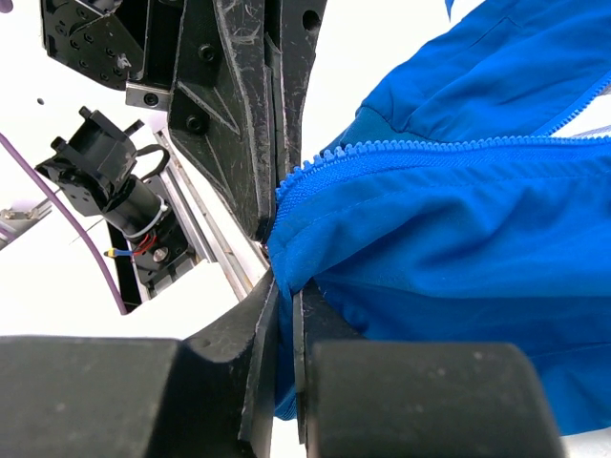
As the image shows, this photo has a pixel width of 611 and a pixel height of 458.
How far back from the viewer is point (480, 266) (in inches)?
5.46

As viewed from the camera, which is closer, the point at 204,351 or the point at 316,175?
the point at 204,351

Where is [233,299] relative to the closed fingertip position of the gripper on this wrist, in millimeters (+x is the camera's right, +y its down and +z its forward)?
(-61, 43, 198)

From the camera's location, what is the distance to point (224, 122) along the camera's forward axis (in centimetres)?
14.2

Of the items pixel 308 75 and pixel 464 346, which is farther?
pixel 308 75

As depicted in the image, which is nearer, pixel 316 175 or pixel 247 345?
pixel 247 345

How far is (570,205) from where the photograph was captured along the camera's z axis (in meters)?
0.149

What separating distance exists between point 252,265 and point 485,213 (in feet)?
0.881

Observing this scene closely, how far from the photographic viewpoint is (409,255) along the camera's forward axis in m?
0.132

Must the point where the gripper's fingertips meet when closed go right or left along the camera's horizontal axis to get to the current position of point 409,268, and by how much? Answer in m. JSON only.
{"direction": "right", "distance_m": 0.043}

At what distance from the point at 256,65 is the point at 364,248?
72 millimetres

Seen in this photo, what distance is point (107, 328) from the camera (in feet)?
1.344

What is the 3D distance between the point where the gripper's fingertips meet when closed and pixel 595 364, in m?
0.151

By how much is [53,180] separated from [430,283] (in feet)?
1.315

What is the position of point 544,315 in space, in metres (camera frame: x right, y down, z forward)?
(0.102, 0.034, 0.158)

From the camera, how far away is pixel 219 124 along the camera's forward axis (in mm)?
147

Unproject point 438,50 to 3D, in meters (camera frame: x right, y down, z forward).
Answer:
(0.136, -0.189, 0.379)

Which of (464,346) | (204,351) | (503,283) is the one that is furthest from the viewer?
(503,283)

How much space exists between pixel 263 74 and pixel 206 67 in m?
0.037

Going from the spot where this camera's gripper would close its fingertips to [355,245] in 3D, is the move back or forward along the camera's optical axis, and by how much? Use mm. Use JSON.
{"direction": "back", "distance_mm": 31}

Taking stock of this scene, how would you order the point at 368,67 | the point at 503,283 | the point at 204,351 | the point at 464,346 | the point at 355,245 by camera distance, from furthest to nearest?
the point at 368,67, the point at 503,283, the point at 355,245, the point at 204,351, the point at 464,346

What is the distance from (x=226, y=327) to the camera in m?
0.085

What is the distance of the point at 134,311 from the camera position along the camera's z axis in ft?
1.325

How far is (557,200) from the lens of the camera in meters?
0.146

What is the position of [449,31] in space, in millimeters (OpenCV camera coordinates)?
(147, -209, 381)

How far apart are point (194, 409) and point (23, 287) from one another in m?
0.646
